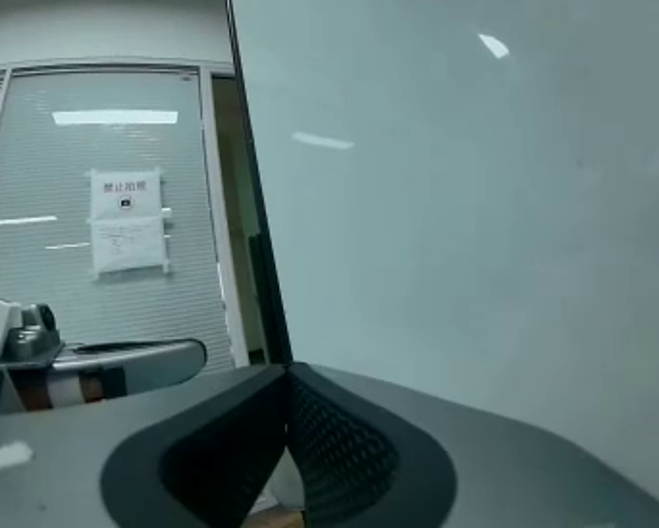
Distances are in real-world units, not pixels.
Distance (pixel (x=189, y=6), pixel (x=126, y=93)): 32.2 in
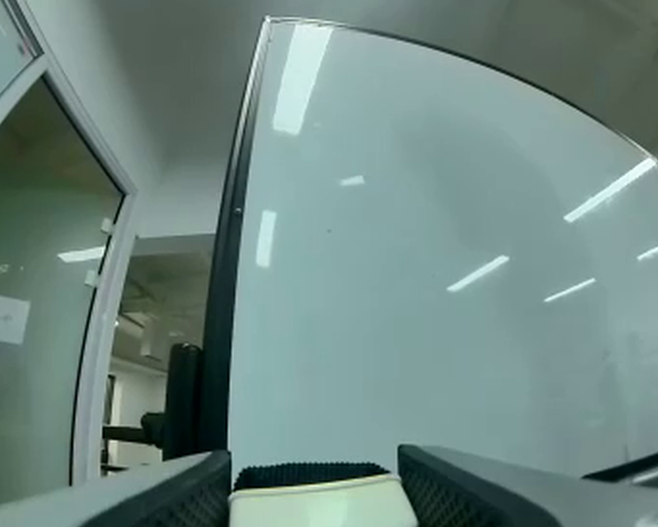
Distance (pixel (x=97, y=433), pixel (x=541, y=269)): 67.4 in
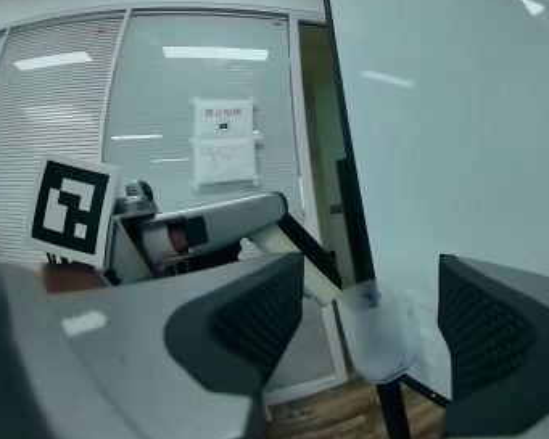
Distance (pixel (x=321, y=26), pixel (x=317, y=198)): 47.4 in
